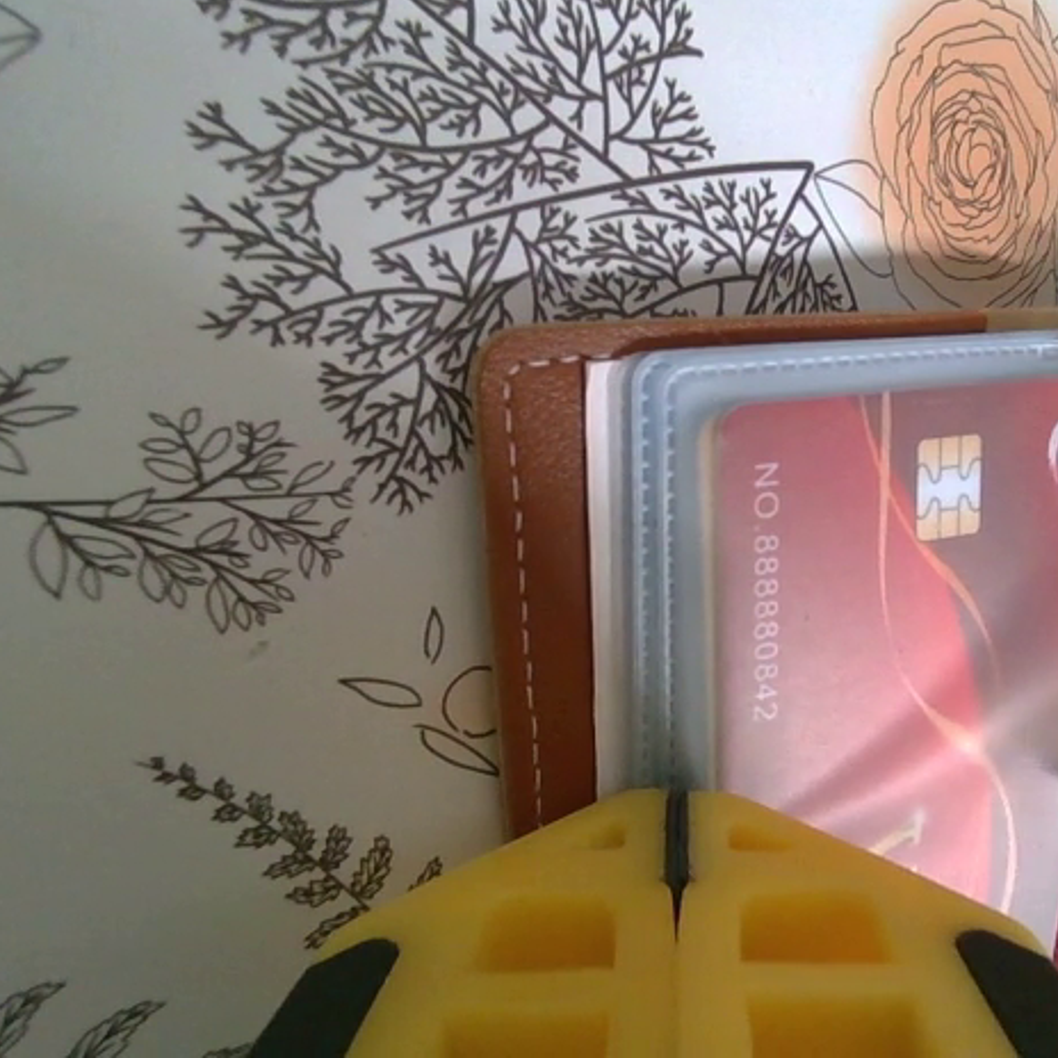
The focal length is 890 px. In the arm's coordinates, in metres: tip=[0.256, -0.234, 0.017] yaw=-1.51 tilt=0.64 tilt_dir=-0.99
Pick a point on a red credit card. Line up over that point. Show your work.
Red credit card: at (901, 628)
Going straight down, the gripper lands at: (643, 813)
Gap right in the image ≈ 0.021 m
Gap up in the image ≈ 0.021 m
Image right, in the arm's axes = (cos(yaw), sin(yaw)) = (cos(-1.51), sin(-1.51)) = (0.061, -0.998)
Image up, in the arm's axes = (-sin(yaw), cos(yaw)) = (0.998, 0.061)
Move = gap right × image right + gap up × image up = 0.021 × (0.061, -0.998) + 0.021 × (0.998, 0.061) = (0.022, -0.020) m
New position = tip + move = (0.256, -0.234) + (0.022, -0.020) = (0.278, -0.254) m
Distance to move = √(0.022² + (-0.020)²) = 0.030 m
Lined up to begin with (within 0.02 m)? 0.030 ≥ 0.02, so no
